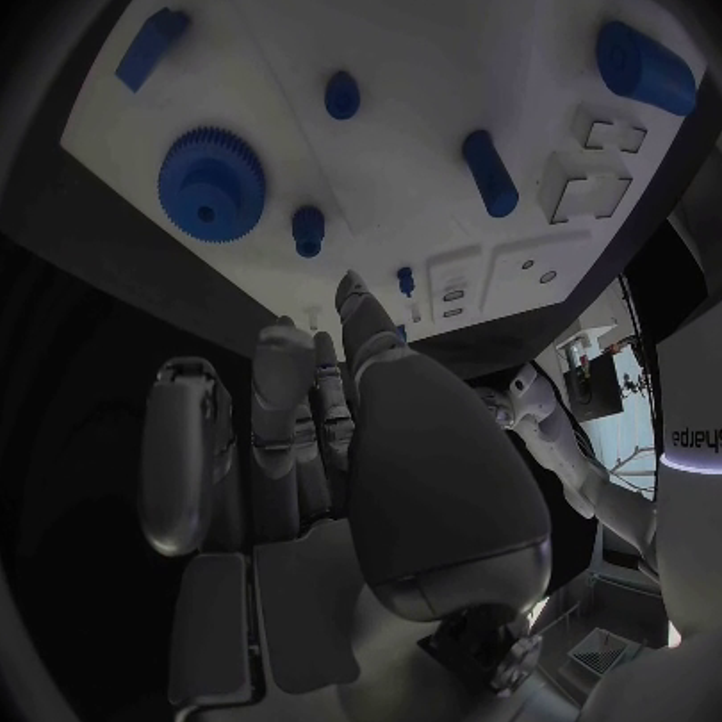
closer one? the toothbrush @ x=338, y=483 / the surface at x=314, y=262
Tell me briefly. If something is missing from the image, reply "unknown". unknown
is there a blue gear here
(Y/N) Y
